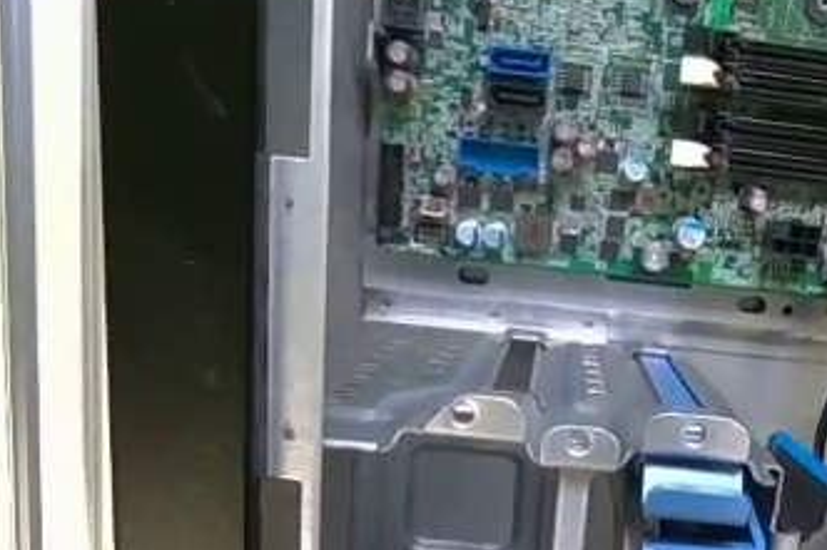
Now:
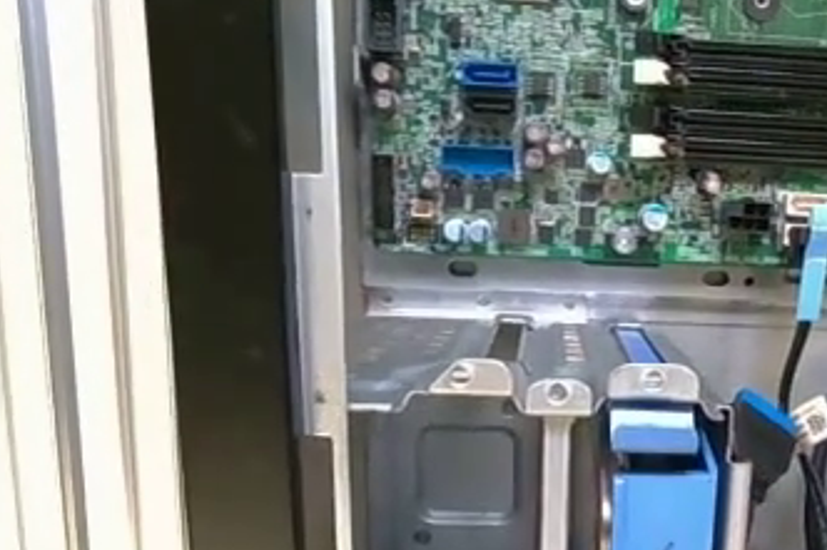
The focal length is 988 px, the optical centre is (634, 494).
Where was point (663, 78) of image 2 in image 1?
[712, 80]
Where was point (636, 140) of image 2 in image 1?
[677, 147]
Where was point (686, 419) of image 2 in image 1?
[732, 483]
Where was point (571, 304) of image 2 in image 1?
[590, 322]
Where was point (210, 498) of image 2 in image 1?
[145, 546]
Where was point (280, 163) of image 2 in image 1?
[256, 141]
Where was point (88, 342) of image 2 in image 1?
[53, 328]
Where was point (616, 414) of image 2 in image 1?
[650, 472]
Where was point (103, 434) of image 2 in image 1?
[64, 430]
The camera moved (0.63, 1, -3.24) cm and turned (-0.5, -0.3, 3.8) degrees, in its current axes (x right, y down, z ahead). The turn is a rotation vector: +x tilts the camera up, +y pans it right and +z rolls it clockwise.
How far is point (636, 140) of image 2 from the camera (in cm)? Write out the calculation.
Same point in image 1: (677, 147)
Lens distortion: small
With the camera's turn undone = (677, 147) rotated by (0.5, 0.3, -3.8) degrees = (659, 135)
Shift in x = 659 - 636 = 23 px
Pixels from centre = 659 - 634 = 25 px
Depth = (focal length × move right - pixels from centre × move ahead) / shift = (988 × 0.63 - 25 × (-3.24)) / 23 = (622.44 - (-81)) / 23 = 703.44 / 23 = 30.6 cm
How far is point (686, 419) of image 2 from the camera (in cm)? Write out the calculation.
Same point in image 1: (732, 483)
Lens distortion: small
With the camera's turn undone = (732, 483) rotated by (0.5, 0.3, -3.8) degrees = (736, 468)
Shift in x = 736 - 686 = 50 px
Pixels from centre = 736 - 634 = 102 px
Depth = (focal length × move right - pixels from centre × move ahead) / shift = (988 × 0.63 - 102 × (-3.24)) / 50 = (622.44 - (-330.48)) / 50 = 952.92 / 50 = 19.1 cm
